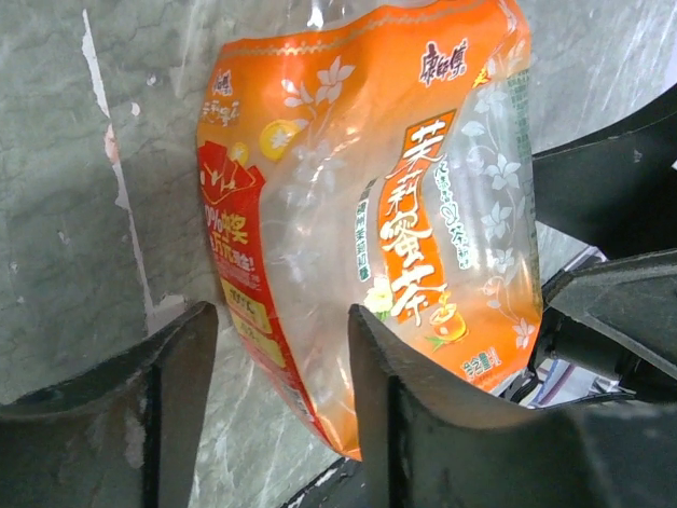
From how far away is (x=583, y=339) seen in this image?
1.365 feet

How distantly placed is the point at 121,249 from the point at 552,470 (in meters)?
0.12

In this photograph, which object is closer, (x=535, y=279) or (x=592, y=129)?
(x=535, y=279)

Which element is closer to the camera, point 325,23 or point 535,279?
point 325,23

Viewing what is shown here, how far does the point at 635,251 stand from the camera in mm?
234

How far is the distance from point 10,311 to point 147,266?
0.04 metres

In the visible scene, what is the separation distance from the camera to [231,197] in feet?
0.39

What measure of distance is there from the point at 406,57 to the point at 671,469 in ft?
0.33

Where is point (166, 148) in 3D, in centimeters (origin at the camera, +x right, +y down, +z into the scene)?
(-5.1, -3.1, 13.3)

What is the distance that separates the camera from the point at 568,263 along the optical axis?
1.498 feet

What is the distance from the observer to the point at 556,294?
0.515ft

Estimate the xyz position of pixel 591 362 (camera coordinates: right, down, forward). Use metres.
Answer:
(0.215, 0.093, 0.414)

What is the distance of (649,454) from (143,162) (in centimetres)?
12.9

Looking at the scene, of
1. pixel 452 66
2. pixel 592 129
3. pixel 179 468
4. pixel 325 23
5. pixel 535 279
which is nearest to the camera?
pixel 179 468

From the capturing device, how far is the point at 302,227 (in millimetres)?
119

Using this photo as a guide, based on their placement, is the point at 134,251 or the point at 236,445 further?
the point at 236,445

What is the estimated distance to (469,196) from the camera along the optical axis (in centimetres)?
16.4

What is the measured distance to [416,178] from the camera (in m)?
0.15

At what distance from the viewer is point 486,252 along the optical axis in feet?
0.56

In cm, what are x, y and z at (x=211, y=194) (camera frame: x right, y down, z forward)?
(-3.5, -1.6, 12.5)

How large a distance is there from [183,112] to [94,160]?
0.03m

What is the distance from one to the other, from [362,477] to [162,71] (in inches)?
9.57

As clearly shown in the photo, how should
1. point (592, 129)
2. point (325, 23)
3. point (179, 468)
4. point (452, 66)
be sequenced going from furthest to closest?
point (592, 129) > point (325, 23) > point (452, 66) > point (179, 468)
